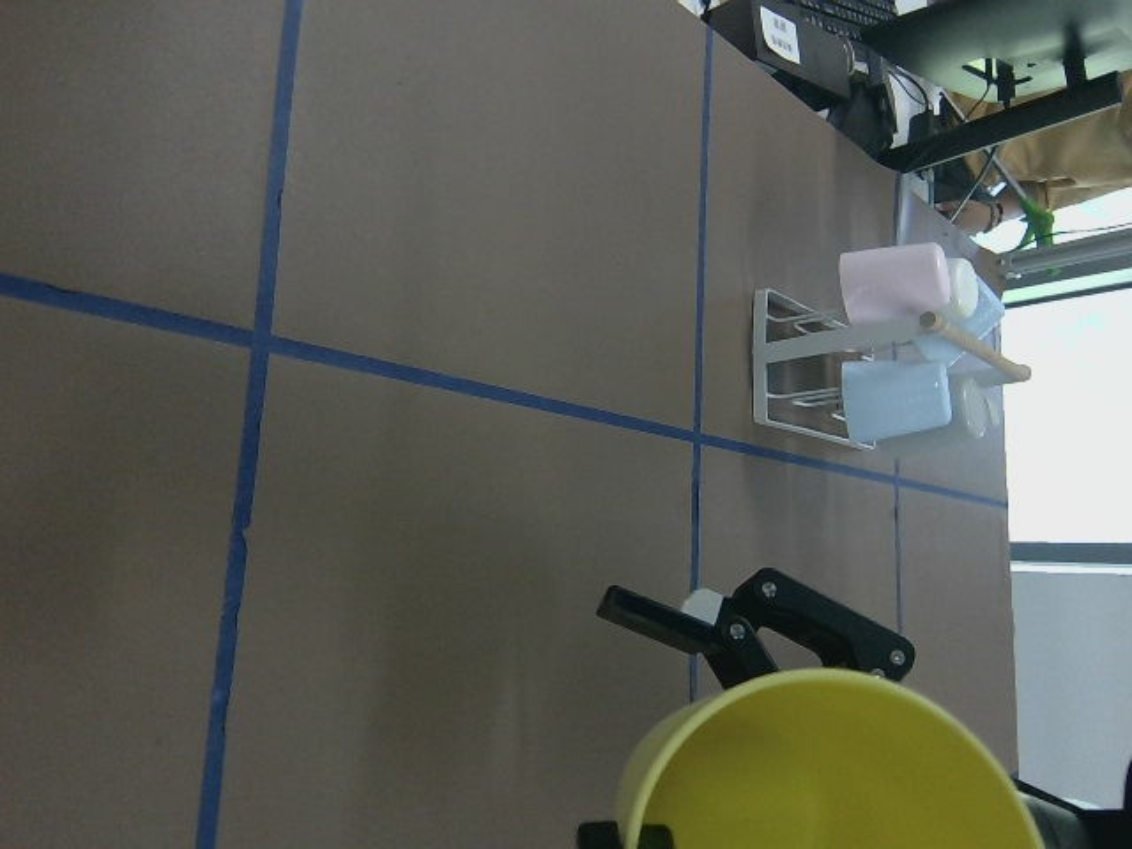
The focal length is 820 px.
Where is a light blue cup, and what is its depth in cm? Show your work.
Position in the image: (894, 398)
Endpoints: (896, 363), (896, 435)
Apparent size = 435 - 363 = 72 px
Actual size ≈ 6.3 cm
Depth = focal length × actual size / apparent size = 820 × 6.3 / 72 = 71.8 cm
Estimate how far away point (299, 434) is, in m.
0.457
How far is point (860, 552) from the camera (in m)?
0.915
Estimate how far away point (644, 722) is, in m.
0.639
